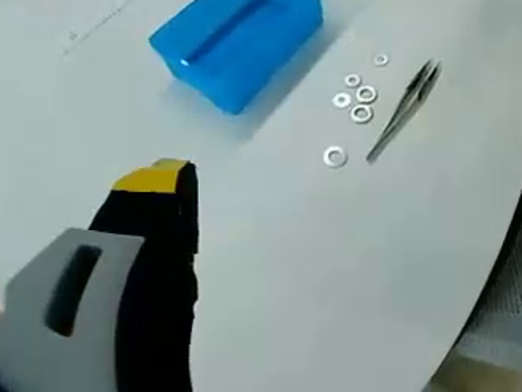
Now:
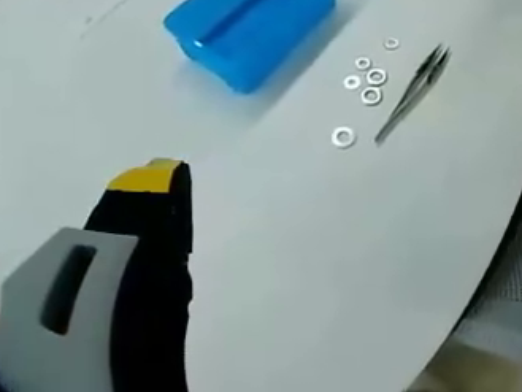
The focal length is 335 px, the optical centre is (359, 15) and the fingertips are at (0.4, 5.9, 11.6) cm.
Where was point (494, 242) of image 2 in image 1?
[491, 257]
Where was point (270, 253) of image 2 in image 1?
[265, 271]
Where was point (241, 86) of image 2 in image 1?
[229, 106]
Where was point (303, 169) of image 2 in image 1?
[295, 188]
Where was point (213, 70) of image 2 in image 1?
[200, 90]
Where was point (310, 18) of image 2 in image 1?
[297, 35]
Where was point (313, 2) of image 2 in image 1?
[300, 19]
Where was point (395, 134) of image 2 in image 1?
[387, 152]
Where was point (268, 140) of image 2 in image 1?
[259, 160]
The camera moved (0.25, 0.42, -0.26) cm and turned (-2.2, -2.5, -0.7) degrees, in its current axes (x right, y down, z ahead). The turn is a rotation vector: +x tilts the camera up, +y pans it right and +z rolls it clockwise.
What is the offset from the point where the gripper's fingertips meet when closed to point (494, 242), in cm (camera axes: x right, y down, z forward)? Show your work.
Same point in image 1: (491, 257)
Lens distortion: too large to triangulate
Depth by eye: about 18.2 cm
Right of the camera: about 9.5 cm
Down from the camera: about 15.9 cm
Offset = (right, down, depth) - fingertips = (9.5, 15.9, 18.2) - (0.4, 5.9, 11.6) = (9.1, 10.0, 6.6) cm
Would the fingertips close on that exact spot? no
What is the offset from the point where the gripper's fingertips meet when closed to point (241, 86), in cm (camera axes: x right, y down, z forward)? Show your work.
Same point in image 1: (229, 106)
Lens distortion: too large to triangulate
Depth by eye: about 28.9 cm
Right of the camera: about -10.7 cm
Down from the camera: about 6.5 cm
Offset = (right, down, depth) - fingertips = (-10.7, 6.5, 28.9) - (0.4, 5.9, 11.6) = (-11.1, 0.6, 17.3) cm
Would the fingertips close on that exact spot? no
